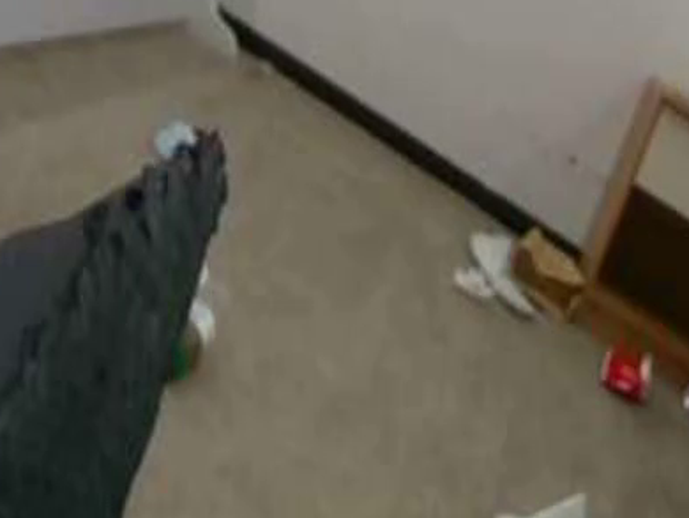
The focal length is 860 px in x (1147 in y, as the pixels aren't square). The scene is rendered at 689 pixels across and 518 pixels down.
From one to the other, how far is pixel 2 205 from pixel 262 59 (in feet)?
3.778

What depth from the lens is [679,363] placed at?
6.071 feet

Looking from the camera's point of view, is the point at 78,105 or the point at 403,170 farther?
the point at 403,170

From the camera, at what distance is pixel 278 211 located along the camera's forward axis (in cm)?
162.1

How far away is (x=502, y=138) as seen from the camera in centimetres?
217.2

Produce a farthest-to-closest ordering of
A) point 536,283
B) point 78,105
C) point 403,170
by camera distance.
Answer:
1. point 403,170
2. point 536,283
3. point 78,105

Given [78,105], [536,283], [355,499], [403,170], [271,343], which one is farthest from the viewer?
[403,170]

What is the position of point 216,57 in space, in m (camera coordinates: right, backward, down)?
(-0.298, -2.146, -0.370)

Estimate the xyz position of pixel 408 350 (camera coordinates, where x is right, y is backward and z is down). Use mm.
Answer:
(112, -1428, 112)

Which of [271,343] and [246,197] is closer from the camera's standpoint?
[271,343]

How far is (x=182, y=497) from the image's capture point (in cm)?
95.1

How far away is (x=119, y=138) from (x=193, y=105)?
0.987 ft

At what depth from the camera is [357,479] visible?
3.624ft

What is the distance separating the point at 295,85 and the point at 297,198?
2.012 feet

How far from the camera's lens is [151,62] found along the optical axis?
1.912 meters

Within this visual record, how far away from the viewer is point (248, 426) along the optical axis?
109.0 cm

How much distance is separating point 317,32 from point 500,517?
135.7 centimetres

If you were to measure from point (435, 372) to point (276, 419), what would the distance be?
36.5 centimetres

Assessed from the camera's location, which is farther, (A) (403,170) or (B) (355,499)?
(A) (403,170)

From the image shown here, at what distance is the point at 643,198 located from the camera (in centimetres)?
185.2

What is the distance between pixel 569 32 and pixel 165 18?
97.2cm

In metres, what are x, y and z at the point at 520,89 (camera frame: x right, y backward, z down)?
(0.451, -2.137, -0.326)

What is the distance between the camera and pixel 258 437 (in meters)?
1.088
